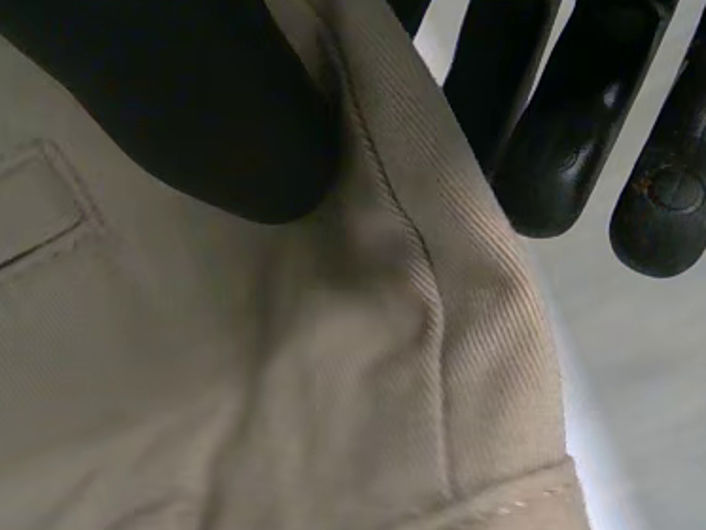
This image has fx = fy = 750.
[INFO] the surface at <652, 479> camera distance: 0.585 m
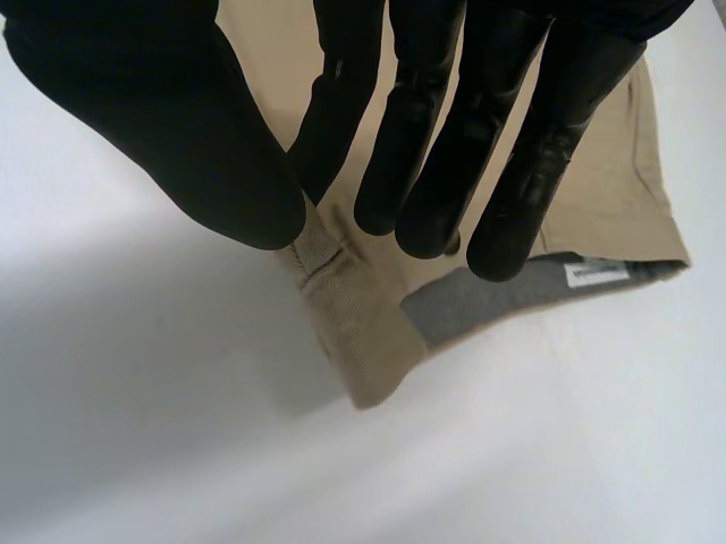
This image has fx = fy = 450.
[INFO] the white label at <596, 272> camera distance: 0.350 m
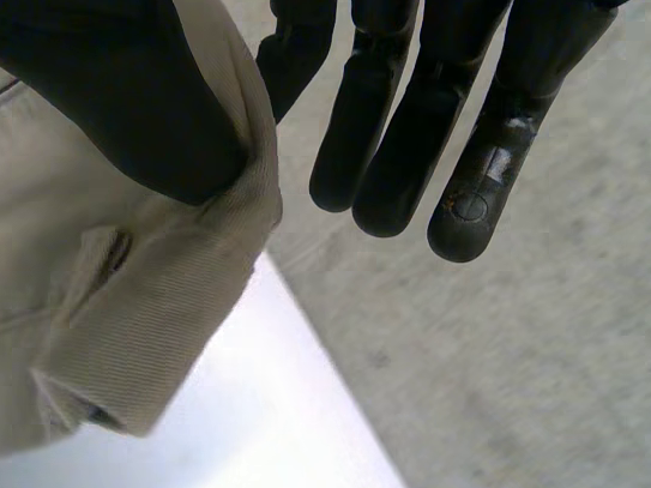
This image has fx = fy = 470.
[INFO] the surface at <390, 275> camera distance: 0.714 m
